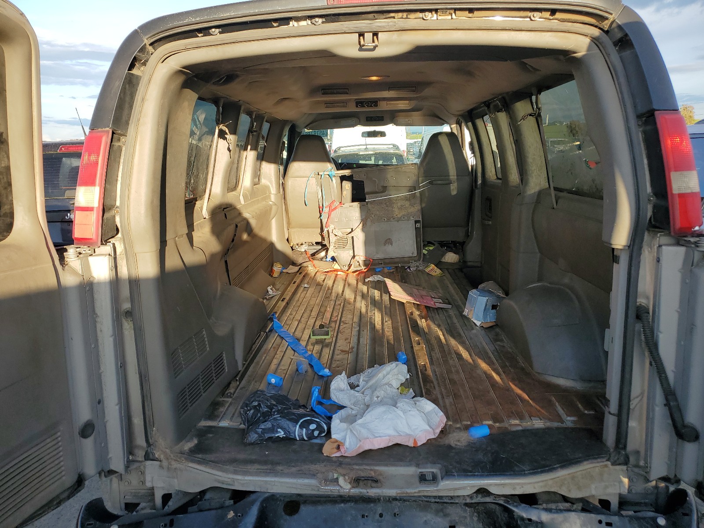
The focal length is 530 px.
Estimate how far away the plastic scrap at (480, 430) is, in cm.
186.7
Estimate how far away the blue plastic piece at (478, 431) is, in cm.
186.7
